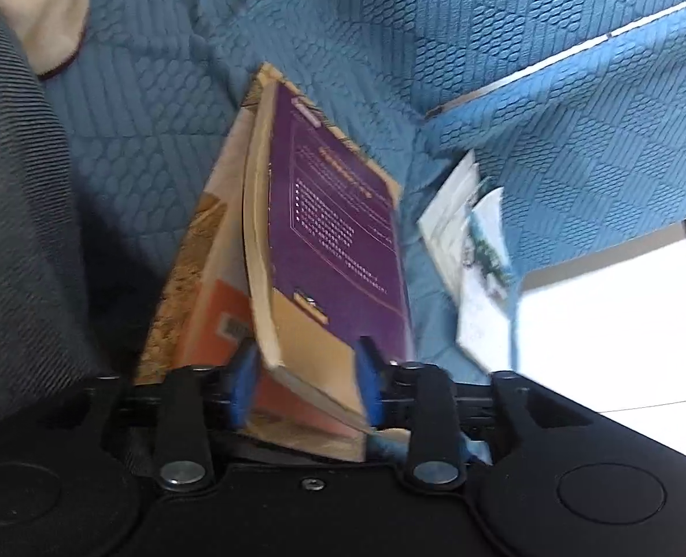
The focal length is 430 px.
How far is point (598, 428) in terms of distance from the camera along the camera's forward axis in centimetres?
6.9

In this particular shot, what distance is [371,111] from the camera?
17.02 inches

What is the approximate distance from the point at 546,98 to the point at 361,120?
8.97 inches

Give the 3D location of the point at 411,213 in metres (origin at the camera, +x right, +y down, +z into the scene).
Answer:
(0.075, -0.070, 0.464)

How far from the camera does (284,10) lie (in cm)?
34.6

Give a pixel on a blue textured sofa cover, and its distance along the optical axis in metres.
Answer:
(152, 156), 0.227 metres

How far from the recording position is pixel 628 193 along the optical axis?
1.766 feet

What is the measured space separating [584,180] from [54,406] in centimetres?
64.2

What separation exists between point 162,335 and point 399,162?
335mm

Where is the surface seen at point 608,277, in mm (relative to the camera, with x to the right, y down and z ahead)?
(504, 9, 705)

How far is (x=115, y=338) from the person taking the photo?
0.200m

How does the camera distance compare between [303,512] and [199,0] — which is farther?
[199,0]

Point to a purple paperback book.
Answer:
[337, 237]

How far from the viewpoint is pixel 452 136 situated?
0.507 metres

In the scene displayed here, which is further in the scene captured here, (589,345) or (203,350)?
(589,345)

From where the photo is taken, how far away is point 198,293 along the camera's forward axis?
0.226m

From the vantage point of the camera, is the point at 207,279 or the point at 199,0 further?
the point at 199,0

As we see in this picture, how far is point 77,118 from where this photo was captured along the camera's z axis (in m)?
0.189
